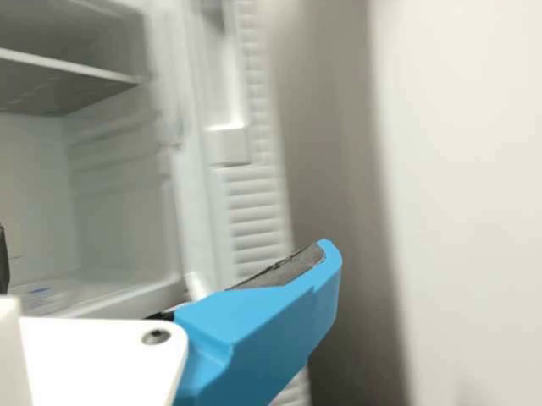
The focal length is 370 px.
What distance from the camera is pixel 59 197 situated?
0.575 m

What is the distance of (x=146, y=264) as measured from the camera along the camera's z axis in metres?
0.522

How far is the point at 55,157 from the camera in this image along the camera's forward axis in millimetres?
572

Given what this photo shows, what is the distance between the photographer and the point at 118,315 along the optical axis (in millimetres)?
434

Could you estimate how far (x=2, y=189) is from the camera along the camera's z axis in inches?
20.51

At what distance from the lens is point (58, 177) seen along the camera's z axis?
0.574 metres

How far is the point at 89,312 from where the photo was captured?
0.408 m

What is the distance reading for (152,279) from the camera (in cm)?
50.3

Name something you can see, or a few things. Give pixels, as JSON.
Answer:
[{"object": "ribbed door", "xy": [253, 204]}]
